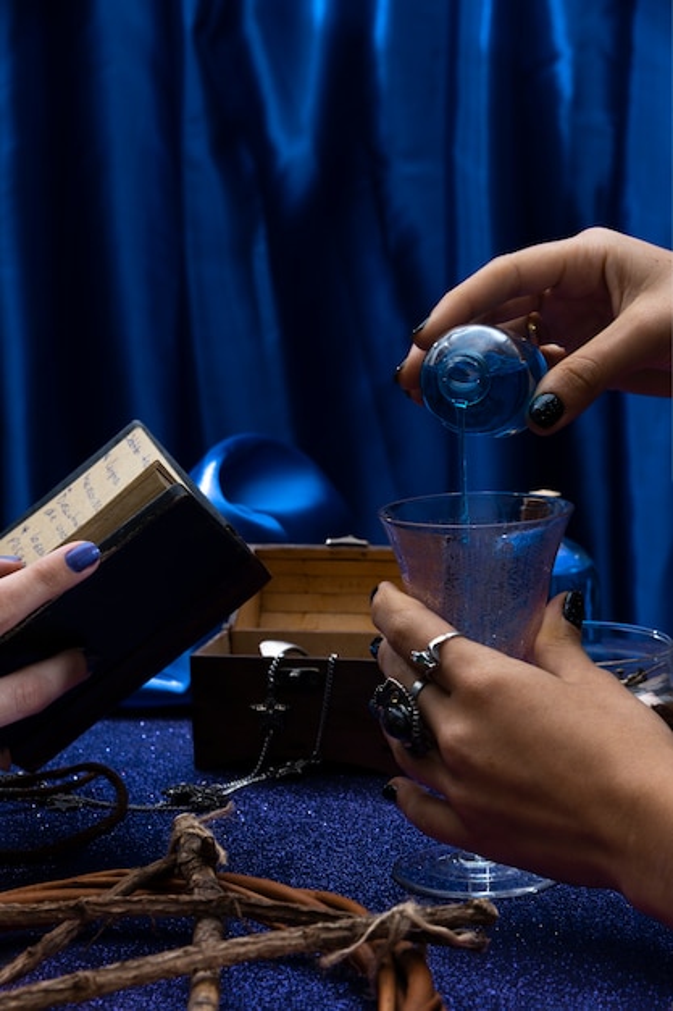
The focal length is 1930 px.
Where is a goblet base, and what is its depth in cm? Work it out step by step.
Pixel: (463, 876)
Opposite edges: (392, 868), (552, 884)
Size in the image = √((552 − 392)² + (884 − 868)²) = 161 px
Actual size ≈ 6.9 cm
Depth = focal length × actual size ÷ size in the image = 1930 × 6.9 ÷ 161 = 82.7 cm
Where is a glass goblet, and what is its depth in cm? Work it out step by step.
Pixel: (486, 608)
Opposite edges: (463, 895), (483, 491)
Size in the image = √((483 − 463)² + (895 − 491)²) = 404 px
Actual size ≈ 16.5 cm
Depth = focal length × actual size ÷ size in the image = 1930 × 16.5 ÷ 404 = 78.8 cm
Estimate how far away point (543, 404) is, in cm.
82.4
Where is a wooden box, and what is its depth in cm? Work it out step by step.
Pixel: (300, 682)
Opposite edges: (244, 769), (355, 545)
Size in the image = √((355 − 244)² + (769 − 545)²) = 250 px
Actual size ≈ 13.0 cm
Depth = focal length × actual size ÷ size in the image = 1930 × 13.0 ÷ 250 = 100.4 cm
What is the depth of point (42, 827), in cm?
90.7
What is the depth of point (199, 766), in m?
1.00
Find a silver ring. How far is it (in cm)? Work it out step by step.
Pixel: (402, 714)
Opposite edges: (384, 682), (423, 753)
Size in the image = √((423 − 384)² + (753 − 682)²) = 81 px
Actual size ≈ 3.2 cm
Depth = focal length × actual size ÷ size in the image = 1930 × 3.2 ÷ 81 = 76.2 cm
